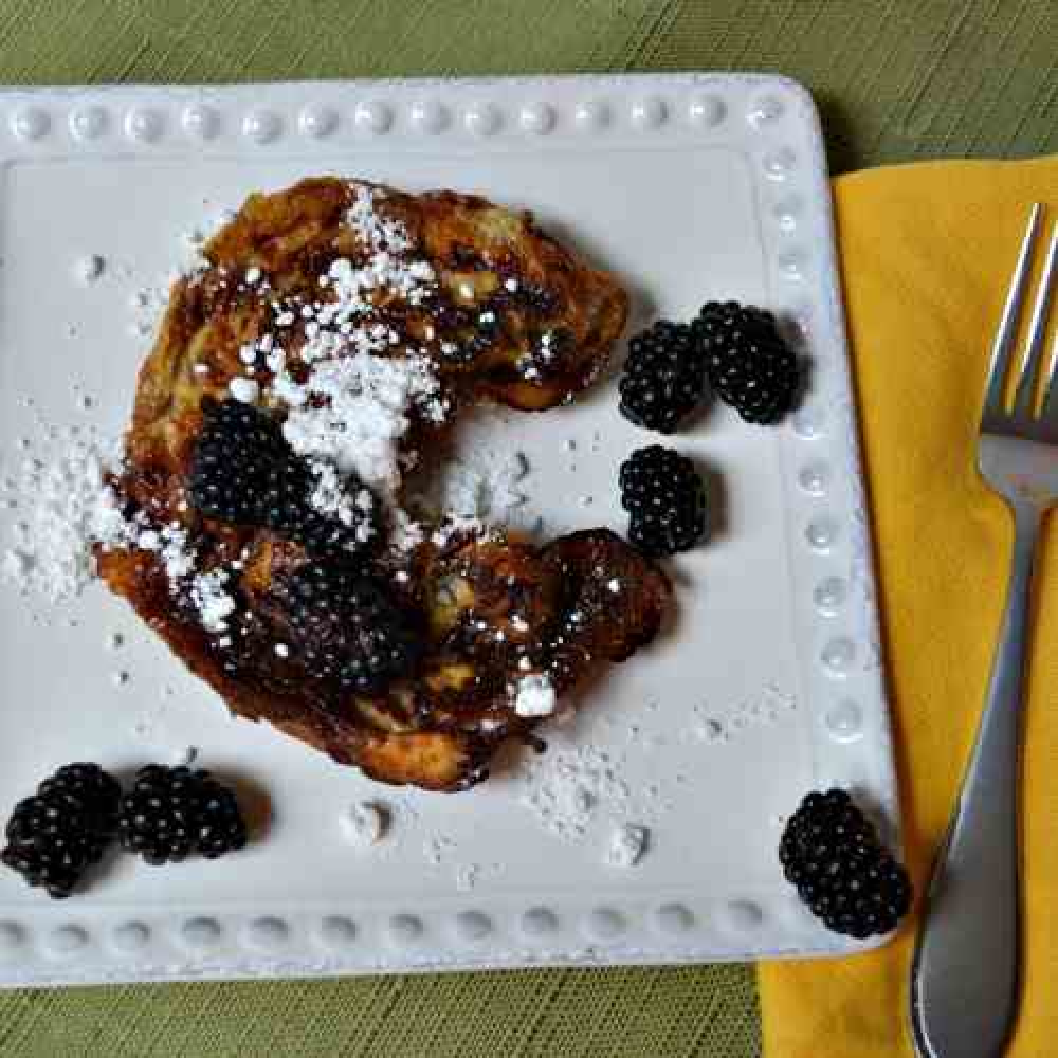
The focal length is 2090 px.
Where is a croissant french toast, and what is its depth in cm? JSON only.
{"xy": [335, 462], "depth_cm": 43.9}
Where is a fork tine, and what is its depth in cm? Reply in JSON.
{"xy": [1010, 320], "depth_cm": 48.4}
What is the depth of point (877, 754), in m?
0.458
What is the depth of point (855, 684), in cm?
46.2
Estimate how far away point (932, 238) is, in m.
0.487
